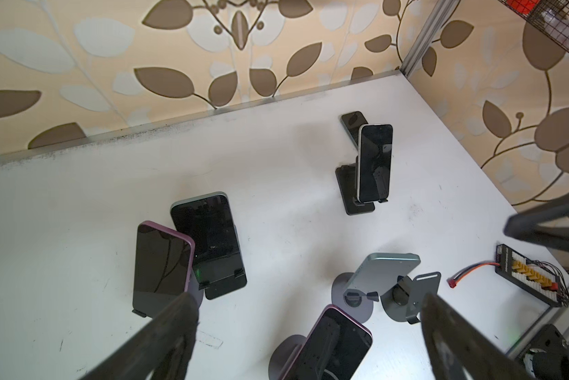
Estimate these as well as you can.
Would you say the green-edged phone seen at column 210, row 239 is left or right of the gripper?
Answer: Easy: left.
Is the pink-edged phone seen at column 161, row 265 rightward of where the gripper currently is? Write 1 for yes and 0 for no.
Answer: 0
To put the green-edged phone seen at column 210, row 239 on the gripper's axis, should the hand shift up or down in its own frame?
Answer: In the gripper's own frame, pointing straight at the green-edged phone seen at column 210, row 239 requires the gripper to move down.
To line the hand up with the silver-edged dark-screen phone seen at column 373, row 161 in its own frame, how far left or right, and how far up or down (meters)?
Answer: To center the silver-edged dark-screen phone seen at column 373, row 161 on the tool axis, the gripper moves 0.123m right and 0.097m down.
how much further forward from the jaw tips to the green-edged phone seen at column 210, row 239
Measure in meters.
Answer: 0.191m forward.
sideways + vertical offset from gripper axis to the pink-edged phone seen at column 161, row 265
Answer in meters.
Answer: Aligning the claw with the pink-edged phone seen at column 161, row 265 in the gripper's own frame takes 0.188m left and 0.140m down.
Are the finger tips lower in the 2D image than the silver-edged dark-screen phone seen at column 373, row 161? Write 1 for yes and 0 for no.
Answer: 1.
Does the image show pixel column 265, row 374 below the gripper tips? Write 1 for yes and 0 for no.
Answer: 1.
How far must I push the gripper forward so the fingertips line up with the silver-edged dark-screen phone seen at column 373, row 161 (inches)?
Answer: Estimated 13.7in.
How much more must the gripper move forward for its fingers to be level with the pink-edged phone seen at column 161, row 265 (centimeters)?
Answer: The pink-edged phone seen at column 161, row 265: 14.7cm.
